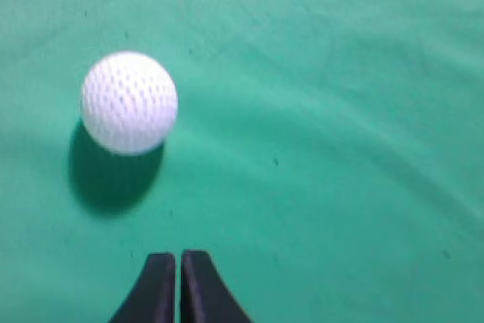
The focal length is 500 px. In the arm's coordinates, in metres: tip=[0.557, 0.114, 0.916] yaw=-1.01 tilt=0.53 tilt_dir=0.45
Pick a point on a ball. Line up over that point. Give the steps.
Ball: pixel (127, 92)
Going straight down, the gripper lands at: (162, 267)
Offset right in the image ≈ -0.015 m
Offset up in the image ≈ 0.066 m
Image right, in the arm's axes = (cos(yaw), sin(yaw)) = (cos(-1.01), sin(-1.01)) = (0.532, -0.847)
Image up, in the arm's axes = (-sin(yaw), cos(yaw)) = (0.847, 0.532)
Move = offset right × image right + offset up × image up = -0.015 × (0.532, -0.847) + 0.066 × (0.847, 0.532) = (0.048, 0.048) m
New position = tip + move = (0.557, 0.114) + (0.048, 0.048) = (0.605, 0.162) m
Length of the move = √(0.048² + 0.048²) = 0.068 m
Lined up to begin with (within 0.02 m)? 0.068 ≥ 0.02, so no
